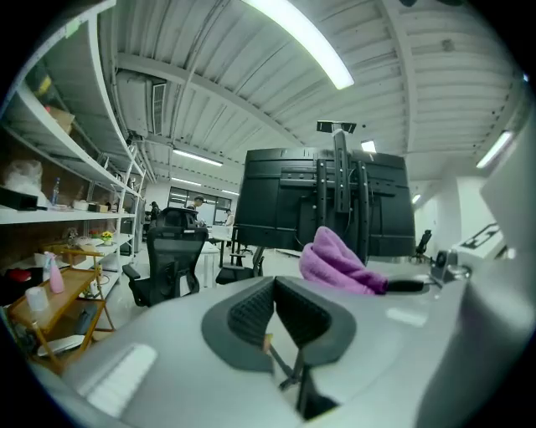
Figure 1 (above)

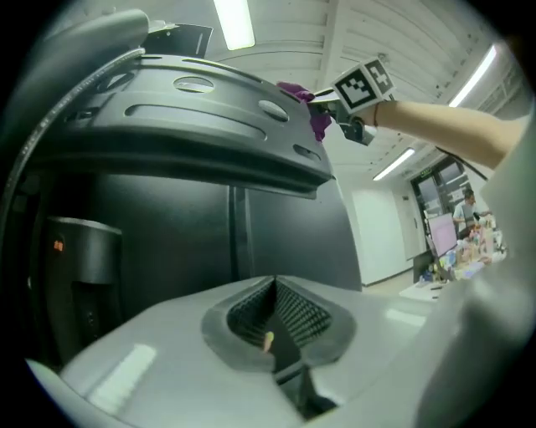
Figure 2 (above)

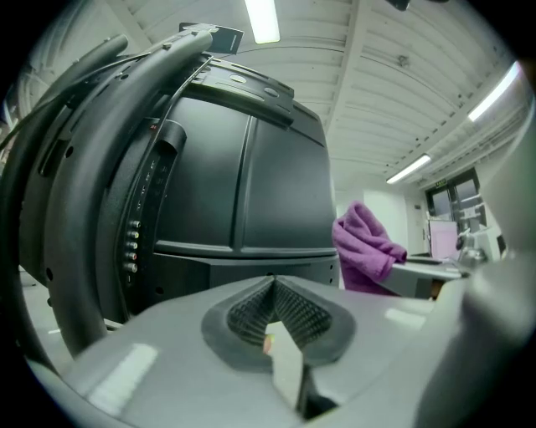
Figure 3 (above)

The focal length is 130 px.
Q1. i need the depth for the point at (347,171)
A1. 113.0 in

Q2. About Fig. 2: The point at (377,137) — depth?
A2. 66.6 in

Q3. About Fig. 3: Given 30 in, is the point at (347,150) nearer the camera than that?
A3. no

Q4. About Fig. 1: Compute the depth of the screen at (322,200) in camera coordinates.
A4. 22.6 in

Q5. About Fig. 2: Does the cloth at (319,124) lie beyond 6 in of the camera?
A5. yes

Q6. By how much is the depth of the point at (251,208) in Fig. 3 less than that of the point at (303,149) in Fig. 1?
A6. 23.2 in

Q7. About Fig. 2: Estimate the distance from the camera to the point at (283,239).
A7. 6.2 in

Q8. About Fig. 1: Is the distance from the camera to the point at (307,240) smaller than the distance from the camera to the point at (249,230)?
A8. yes

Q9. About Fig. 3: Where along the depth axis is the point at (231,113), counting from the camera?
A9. 9.3 in

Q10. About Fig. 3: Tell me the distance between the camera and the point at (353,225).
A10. 5.2 in

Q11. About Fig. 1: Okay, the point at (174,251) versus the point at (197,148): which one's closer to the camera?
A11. the point at (174,251)

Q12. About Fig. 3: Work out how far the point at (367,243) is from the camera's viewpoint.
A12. 4.7 in

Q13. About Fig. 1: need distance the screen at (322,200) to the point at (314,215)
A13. 4.1 in

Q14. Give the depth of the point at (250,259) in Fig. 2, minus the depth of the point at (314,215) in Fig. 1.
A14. -20.3 in

